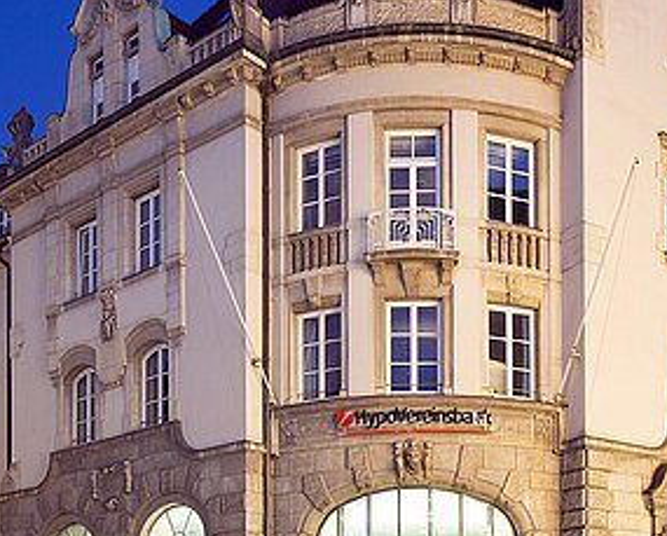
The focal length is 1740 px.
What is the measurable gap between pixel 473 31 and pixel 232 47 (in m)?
5.34

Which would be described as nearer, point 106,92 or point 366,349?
point 366,349

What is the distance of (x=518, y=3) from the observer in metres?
37.3

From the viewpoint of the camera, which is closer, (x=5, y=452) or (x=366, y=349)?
(x=366, y=349)

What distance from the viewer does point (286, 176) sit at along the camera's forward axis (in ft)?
124

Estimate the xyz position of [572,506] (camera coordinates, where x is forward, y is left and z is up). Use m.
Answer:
(35.65, -4.93, -4.94)

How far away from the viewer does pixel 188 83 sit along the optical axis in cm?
3932

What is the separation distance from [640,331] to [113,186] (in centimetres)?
1353

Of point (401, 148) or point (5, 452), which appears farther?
point (5, 452)

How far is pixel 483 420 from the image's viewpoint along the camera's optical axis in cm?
3529

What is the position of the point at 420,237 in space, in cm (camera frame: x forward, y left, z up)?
(3581, -179, 63)

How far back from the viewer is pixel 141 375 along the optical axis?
41.3m

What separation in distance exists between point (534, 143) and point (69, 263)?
44.9 ft

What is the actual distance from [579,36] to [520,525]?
10528 mm

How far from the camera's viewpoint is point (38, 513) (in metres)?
44.7

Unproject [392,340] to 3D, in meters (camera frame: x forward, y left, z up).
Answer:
(36.05, -1.21, -1.51)

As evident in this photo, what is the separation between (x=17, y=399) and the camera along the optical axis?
46.7 metres

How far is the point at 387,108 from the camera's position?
36.4 m

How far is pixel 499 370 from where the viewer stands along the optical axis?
119ft

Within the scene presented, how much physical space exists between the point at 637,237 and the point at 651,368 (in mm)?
2913

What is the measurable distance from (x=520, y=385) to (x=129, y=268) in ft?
35.2
